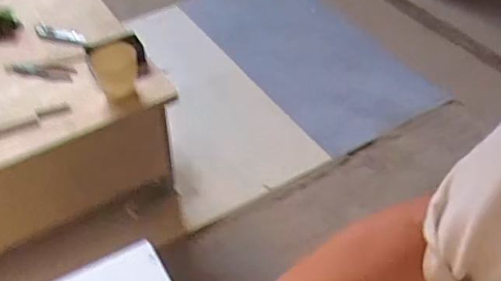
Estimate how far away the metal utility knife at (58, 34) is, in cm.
162.9
